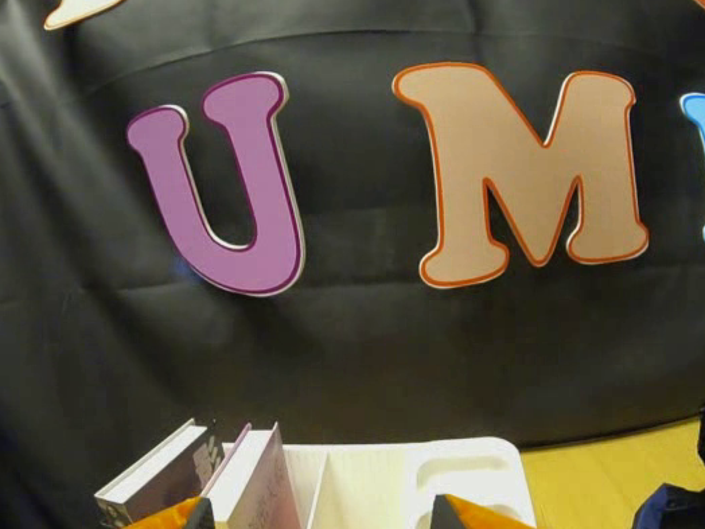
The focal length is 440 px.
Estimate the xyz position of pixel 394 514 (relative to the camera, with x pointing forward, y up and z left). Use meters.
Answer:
(0.387, -0.300, -0.051)

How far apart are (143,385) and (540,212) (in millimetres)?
630

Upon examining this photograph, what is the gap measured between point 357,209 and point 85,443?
0.59 meters

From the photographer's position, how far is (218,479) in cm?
27.2

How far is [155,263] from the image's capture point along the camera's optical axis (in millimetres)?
557

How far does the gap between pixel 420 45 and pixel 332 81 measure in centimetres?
12.7

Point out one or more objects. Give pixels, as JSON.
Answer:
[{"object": "white slotted plastic bookshelf", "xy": [401, 526]}]

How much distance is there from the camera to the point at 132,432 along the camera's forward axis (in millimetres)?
576

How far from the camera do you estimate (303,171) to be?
511 millimetres

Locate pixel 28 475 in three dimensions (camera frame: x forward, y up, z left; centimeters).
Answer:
(48.7, -38.4, 54.6)

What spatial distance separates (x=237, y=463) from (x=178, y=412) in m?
0.36

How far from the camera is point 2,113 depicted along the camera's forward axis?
501mm

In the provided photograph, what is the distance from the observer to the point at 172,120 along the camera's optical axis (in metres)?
0.51

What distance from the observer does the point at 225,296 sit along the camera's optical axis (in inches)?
22.12

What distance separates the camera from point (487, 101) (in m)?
0.49
